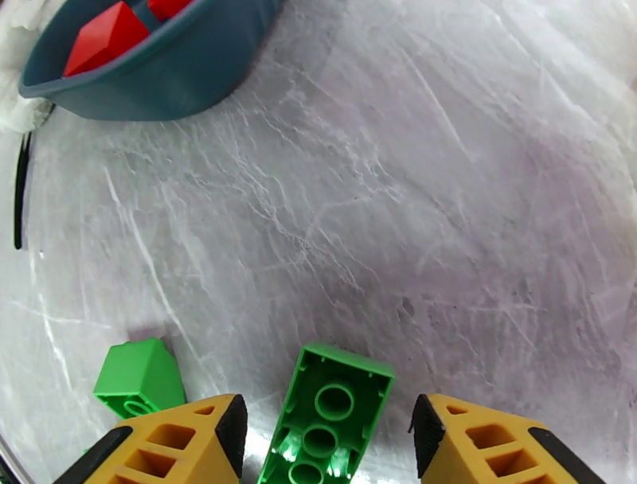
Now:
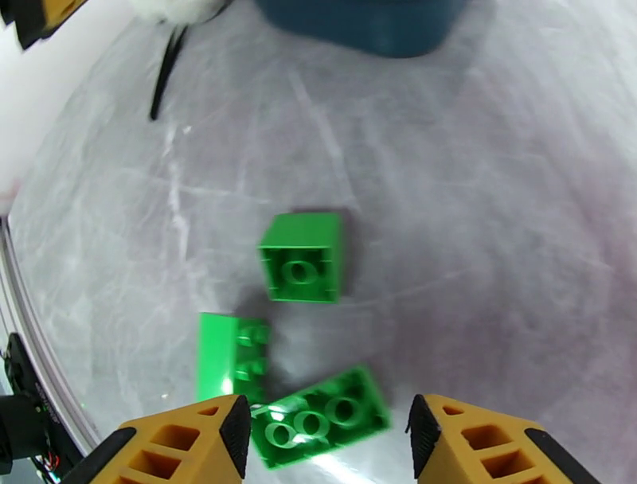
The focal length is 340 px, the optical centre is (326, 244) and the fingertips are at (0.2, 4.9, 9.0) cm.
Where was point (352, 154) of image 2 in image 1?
[162, 257]
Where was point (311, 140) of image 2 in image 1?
[126, 250]
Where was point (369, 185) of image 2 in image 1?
[183, 292]
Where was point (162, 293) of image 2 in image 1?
[69, 419]
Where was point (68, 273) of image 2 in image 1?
[8, 400]
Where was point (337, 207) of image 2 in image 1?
[160, 323]
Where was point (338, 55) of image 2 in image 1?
[142, 132]
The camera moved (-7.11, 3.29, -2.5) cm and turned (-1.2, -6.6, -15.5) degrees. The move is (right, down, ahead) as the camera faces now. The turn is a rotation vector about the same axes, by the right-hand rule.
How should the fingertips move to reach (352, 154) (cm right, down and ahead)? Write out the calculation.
In image 1: (162, 257)
Lens distortion: too large to triangulate
Depth: about 17.5 cm
Right of the camera: about 1.4 cm
Down from the camera: about -4.8 cm
Offset = (right, down, depth) - fingertips = (1.4, -4.8, 17.5) - (0.2, 4.9, 9.0) = (1.2, -9.7, 8.5) cm
Between the fingers? no
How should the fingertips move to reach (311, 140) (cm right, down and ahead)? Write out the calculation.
In image 1: (126, 250)
Lens distortion: too large to triangulate
Depth: about 18.2 cm
Right of the camera: about -0.8 cm
Down from the camera: about -5.8 cm
Offset = (right, down, depth) - fingertips = (-0.8, -5.8, 18.2) - (0.2, 4.9, 9.0) = (-1.0, -10.7, 9.2) cm
Between the fingers? no
